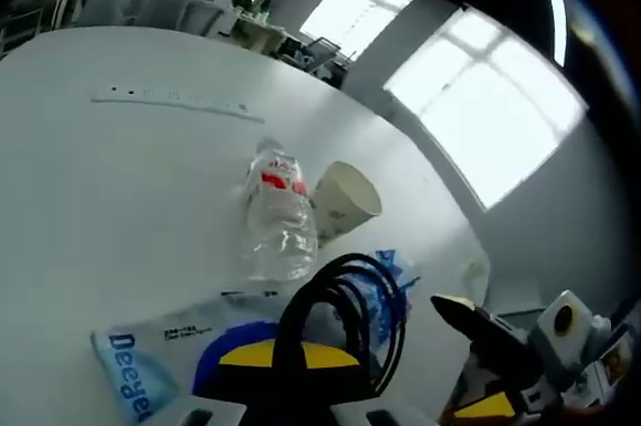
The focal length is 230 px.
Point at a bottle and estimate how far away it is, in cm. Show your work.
Position in the image: (282, 238)
Edge pixels: (248, 209), (311, 209)
Size in pixels = 311 - 248 = 63 px
Physical size ~ 6.1 cm
Depth = focal length * physical size / size in pixels = 230 * 6.1 / 63 = 22.3 cm
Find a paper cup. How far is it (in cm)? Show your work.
Position in the image: (346, 200)
Edge pixels: (324, 174), (353, 227)
Size in pixels = sqrt((353 - 324)**2 + (227 - 174)**2) = 60 px
Physical size ~ 6.4 cm
Depth = focal length * physical size / size in pixels = 230 * 6.4 / 60 = 24.5 cm
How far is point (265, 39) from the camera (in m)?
2.631
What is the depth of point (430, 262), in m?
0.393
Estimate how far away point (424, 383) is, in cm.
23.2
